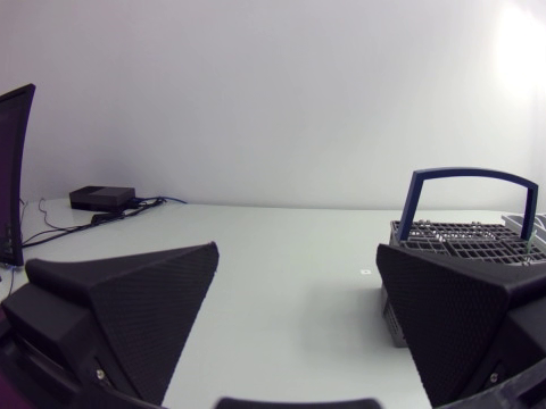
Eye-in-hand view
The z-distance from the camera to the point at x=166, y=267 is 7.2 cm.
In this image, the depth of the point at x=317, y=334 is roughly 29.9 cm.
The Euclidean distance from the point at x=306, y=244 to the basket at x=468, y=232 measures 33.8 cm.
The camera is separated from the basket at x=468, y=232 by 29.3 cm.
Of the pair the point at x=306, y=244 and the point at x=88, y=132, the one farther out is the point at x=88, y=132.
Between the point at x=328, y=383 and the point at x=170, y=152, the one that comes first in depth is the point at x=328, y=383.
The depth of the point at x=192, y=344 is 27.5 cm.
Straight-line distance, the point at x=328, y=383 to the point at x=317, y=334: 8.1 cm.
